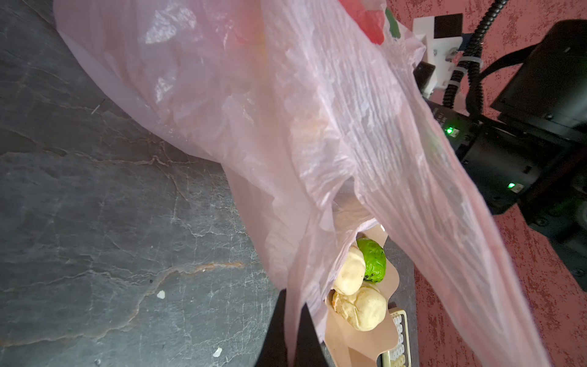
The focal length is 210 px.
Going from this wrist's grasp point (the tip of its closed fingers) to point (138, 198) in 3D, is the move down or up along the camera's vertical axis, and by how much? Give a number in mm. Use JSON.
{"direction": "up", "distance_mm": 38}

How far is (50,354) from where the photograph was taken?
128 millimetres

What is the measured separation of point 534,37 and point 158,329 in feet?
2.657

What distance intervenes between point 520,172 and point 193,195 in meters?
0.282

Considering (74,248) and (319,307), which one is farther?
(74,248)

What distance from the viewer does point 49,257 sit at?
5.28 inches

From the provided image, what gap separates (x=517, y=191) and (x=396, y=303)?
0.505 meters

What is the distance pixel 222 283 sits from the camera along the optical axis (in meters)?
0.215

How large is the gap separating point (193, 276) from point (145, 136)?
128 millimetres

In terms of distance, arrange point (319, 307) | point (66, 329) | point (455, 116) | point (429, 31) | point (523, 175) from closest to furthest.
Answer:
point (319, 307) < point (66, 329) < point (523, 175) < point (455, 116) < point (429, 31)

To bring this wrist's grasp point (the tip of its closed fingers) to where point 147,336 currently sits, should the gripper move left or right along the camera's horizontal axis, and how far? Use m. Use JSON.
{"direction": "left", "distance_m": 0.114}

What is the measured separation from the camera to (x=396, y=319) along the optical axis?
48.0 cm

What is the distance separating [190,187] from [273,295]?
0.520 ft

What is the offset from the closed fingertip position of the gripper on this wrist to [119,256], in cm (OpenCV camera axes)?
(-13.2, 0.3, 6.6)

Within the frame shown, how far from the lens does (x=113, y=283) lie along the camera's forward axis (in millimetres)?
155

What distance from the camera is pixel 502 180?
166 mm

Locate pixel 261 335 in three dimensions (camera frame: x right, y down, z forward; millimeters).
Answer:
(-34, 166, 239)

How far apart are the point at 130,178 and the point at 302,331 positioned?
0.590ft

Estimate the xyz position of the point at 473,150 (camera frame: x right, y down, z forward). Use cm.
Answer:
(15.2, -2.5, 17.1)

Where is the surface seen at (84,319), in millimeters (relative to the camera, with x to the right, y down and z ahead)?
(-142, 88, 141)

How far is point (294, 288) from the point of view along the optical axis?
0.084 m

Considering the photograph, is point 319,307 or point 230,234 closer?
point 319,307

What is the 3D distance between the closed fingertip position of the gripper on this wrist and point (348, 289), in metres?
0.223

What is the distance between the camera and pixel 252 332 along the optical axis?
0.231m

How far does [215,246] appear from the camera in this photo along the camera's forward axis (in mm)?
217

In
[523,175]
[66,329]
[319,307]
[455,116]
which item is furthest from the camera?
[455,116]
